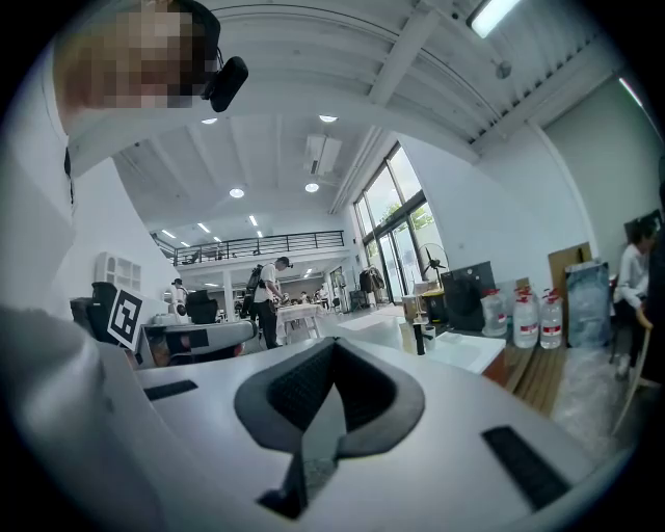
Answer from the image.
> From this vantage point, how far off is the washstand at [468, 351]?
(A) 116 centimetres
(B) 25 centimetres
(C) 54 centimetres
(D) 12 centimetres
(C)
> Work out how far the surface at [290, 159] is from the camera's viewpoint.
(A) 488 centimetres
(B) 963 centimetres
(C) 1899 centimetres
(A)
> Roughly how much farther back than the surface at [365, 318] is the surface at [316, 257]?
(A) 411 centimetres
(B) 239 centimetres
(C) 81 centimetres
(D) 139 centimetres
(B)
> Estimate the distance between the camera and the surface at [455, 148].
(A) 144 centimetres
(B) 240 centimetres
(A)
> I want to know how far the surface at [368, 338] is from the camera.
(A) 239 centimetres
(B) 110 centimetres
(A)
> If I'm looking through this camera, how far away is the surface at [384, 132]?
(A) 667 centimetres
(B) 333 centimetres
(B)
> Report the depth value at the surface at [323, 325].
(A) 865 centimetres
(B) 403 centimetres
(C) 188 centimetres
(B)
